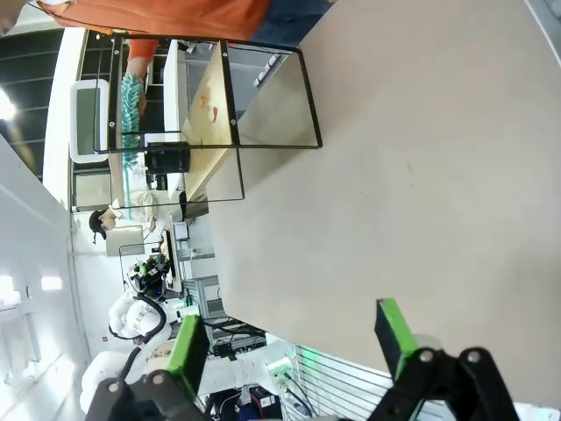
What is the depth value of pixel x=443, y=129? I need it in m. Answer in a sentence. Seen from the camera, pixel x=443, y=129 lies at a depth of 0.31 meters.
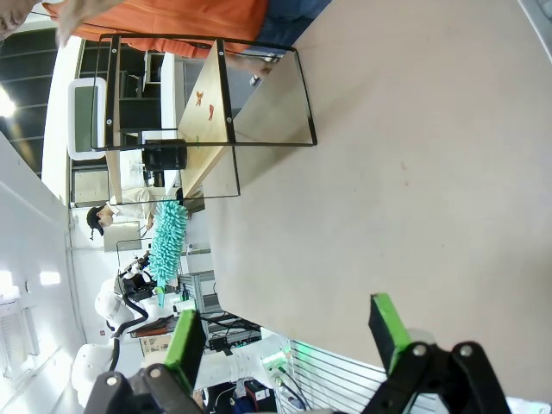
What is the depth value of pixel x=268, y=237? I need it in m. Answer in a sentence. Seen from the camera, pixel x=268, y=237 lies at a depth of 0.73 meters.
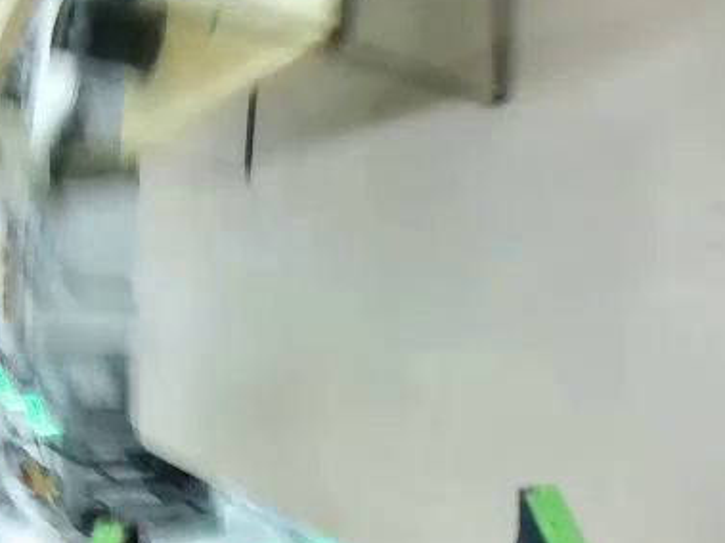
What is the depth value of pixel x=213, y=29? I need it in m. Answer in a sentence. Seen from the camera, pixel x=213, y=29 lies at a depth of 0.54 meters.
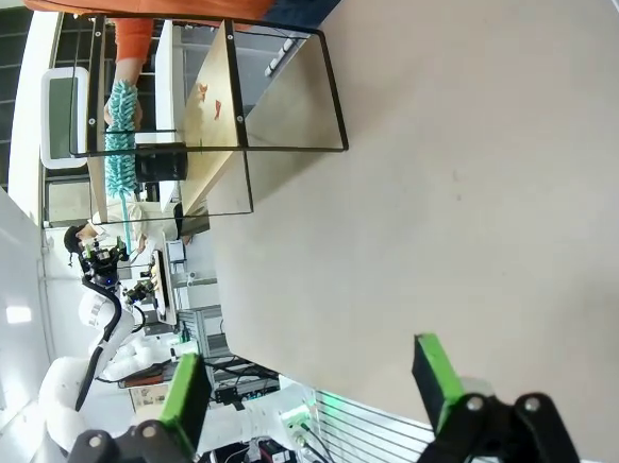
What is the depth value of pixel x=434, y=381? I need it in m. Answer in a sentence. Seen from the camera, pixel x=434, y=381 lies at a depth of 0.11 meters.
